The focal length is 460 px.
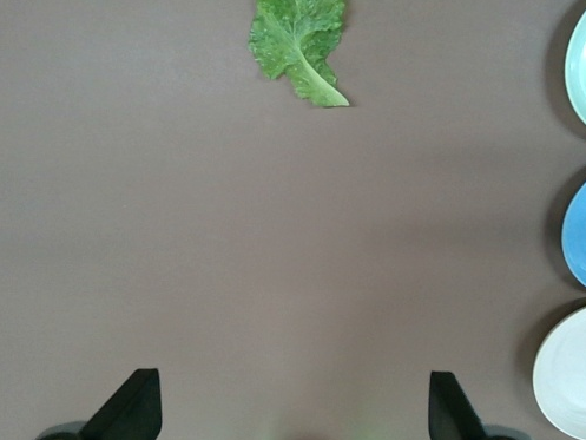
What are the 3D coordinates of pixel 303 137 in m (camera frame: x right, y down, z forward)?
(0.015, -0.107, 0.597)

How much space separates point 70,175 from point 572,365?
0.763 meters

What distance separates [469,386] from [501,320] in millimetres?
116

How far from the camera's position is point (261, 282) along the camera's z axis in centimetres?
65.7

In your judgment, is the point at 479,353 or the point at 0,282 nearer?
the point at 479,353

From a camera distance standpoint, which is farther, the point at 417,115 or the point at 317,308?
the point at 317,308

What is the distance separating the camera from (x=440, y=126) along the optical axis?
576 mm

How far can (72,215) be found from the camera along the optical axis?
0.658m

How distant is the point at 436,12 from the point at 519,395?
55.8 centimetres

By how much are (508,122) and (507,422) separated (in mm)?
457

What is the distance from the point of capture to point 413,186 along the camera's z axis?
599 millimetres

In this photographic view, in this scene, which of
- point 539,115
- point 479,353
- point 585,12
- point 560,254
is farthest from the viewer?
point 479,353

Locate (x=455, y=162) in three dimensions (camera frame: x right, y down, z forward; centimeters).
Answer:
(21.3, -7.6, 58.5)

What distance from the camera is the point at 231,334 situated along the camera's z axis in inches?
26.90

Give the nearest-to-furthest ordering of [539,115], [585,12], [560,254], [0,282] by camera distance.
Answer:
1. [585,12]
2. [539,115]
3. [560,254]
4. [0,282]

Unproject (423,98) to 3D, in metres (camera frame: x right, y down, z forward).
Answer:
(0.166, -0.154, 0.569)

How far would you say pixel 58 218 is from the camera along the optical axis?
26.03 inches

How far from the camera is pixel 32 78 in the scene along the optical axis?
0.613 m

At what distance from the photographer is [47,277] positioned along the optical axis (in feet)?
2.257

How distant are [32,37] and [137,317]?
0.400 m

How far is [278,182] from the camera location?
61.6cm

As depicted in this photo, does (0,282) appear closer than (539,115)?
No

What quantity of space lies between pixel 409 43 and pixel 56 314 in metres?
0.631
